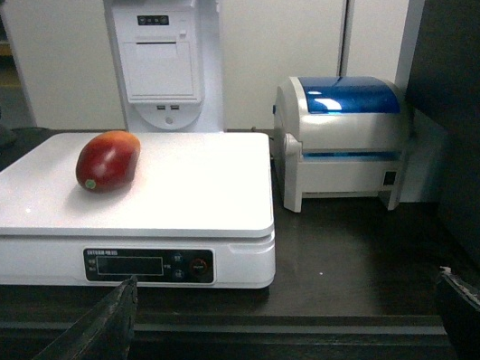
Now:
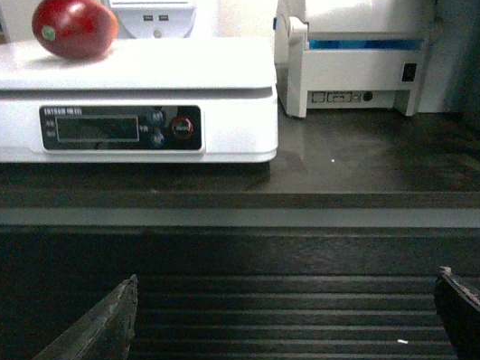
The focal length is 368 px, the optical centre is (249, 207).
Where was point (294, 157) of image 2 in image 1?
[289, 268]
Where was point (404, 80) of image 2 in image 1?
[385, 184]
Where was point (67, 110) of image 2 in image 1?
[105, 252]
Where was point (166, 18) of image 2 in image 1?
[177, 108]
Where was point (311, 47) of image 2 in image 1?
[305, 158]
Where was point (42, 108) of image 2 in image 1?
[85, 249]
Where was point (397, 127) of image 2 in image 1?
[379, 223]
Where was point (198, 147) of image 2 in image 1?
[210, 281]
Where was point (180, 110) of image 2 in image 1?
[197, 253]
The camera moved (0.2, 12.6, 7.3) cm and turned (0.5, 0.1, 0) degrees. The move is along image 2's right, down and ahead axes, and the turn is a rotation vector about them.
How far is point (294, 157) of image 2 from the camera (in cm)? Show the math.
Match in image 1: (289, 268)
Lens distortion: small
Corrected for the turn = (289, 268) rotated by (-0.5, -0.1, 0) degrees = (288, 271)
Disparity in y = 271 - 157 = 114 px
Pixels from centre = 271 - 207 = 64 px
Depth = (focal length * move down - pixels from centre * move ahead) / disparity = (368 * 12.6 - 64 * 7.3) / 114 = (4636.8 - 467.2) / 114 = 4169.6 / 114 = 36.6 cm
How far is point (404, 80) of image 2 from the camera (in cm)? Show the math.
Match in image 1: (385, 184)
Lens distortion: small
Corrected for the turn = (385, 184) rotated by (-0.5, -0.1, 0) degrees = (384, 187)
Disparity in y = 187 - 80 = 107 px
Pixels from centre = 187 - 207 = -20 px
Depth = (focal length * move down - pixels from centre * move ahead) / disparity = (368 * 12.6 - (-20) * 7.3) / 107 = (4636.8 - (-146)) / 107 = 4782.8 / 107 = 44.7 cm
